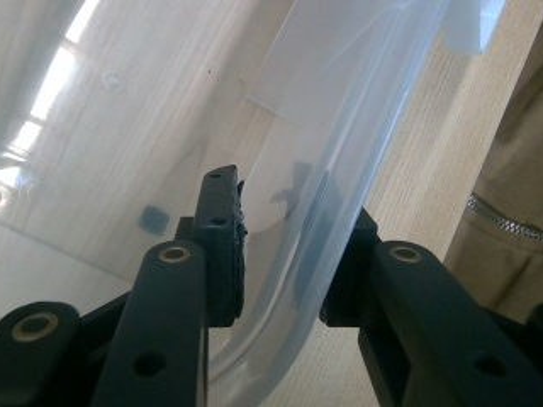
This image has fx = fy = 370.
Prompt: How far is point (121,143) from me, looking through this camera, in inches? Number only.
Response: 5.9

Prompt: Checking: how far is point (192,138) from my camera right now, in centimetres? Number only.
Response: 15.6

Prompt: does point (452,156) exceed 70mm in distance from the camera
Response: Yep.

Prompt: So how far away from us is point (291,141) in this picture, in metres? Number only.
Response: 0.164

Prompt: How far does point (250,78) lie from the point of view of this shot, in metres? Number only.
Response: 0.161

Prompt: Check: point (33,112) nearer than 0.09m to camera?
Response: Nope.

